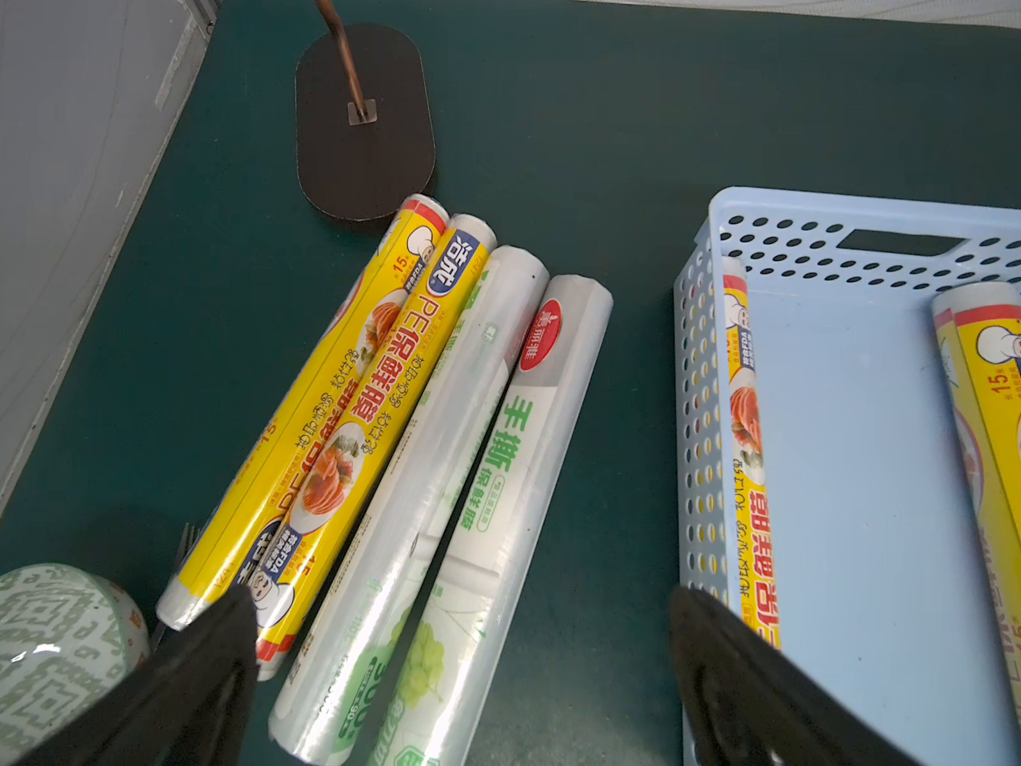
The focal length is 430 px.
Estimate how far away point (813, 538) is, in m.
0.273
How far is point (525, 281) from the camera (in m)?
0.293
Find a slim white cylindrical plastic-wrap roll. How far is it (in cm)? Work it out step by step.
Position in the image: (473, 599)
Edges: (461, 515), (536, 541)
Span in the image = √((536 - 461)² + (541 - 515)²) = 79 px
Actual span ≈ 4.5 cm
Depth = focal length × actual span / span in the image = 430 × 4.5 / 79 = 24.5 cm
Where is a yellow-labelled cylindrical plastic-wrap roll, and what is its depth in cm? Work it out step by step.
Position in the image: (260, 496)
Edges: (282, 401), (330, 431)
Span in the image = √((330 - 282)² + (431 - 401)²) = 57 px
Actual span ≈ 3.6 cm
Depth = focal length × actual span / span in the image = 430 × 3.6 / 57 = 27.2 cm
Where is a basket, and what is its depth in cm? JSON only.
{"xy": [890, 631], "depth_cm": 25.5}
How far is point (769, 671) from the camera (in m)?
0.071
